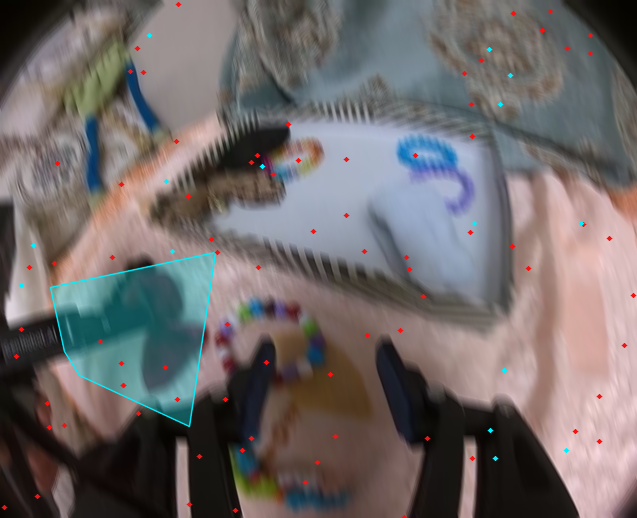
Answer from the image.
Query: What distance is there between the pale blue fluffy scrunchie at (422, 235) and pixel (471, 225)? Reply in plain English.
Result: 7.9 centimeters or so.
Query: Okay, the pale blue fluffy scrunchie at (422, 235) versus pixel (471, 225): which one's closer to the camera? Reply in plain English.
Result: Should be the pale blue fluffy scrunchie at (422, 235).
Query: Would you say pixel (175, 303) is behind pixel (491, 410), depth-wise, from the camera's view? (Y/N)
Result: Y
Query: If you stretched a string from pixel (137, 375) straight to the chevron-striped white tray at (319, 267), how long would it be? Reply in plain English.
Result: Estimated: 17.1 centimeters.
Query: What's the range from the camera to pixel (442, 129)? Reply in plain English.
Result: About 21.6 centimeters from the camera.
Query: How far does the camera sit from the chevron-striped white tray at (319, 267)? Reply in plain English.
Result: I'd say 14.5 centimeters.
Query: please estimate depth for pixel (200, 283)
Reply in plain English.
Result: Close to 18.8 centimeters.
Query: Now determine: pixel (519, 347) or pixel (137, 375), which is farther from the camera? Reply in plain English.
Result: Looks like pixel (137, 375).
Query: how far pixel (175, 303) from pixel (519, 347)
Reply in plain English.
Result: That's roughly 24.4 centimeters.
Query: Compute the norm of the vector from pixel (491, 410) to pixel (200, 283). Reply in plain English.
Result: Straight line: 20.9 centimeters.
